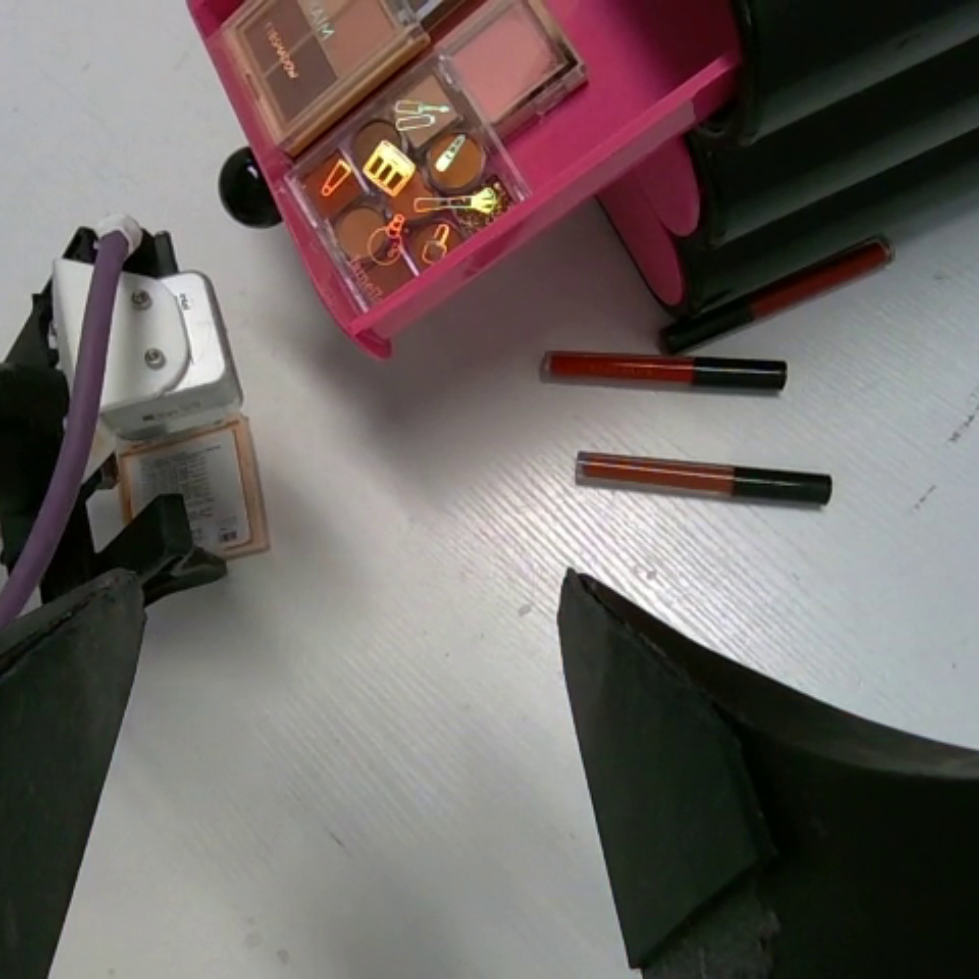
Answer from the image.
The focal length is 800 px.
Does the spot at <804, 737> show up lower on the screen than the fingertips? Yes.
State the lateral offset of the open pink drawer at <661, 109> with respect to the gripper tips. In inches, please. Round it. Right by 3 in.
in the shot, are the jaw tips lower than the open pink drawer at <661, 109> Yes.
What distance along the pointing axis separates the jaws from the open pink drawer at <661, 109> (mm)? 147 mm.
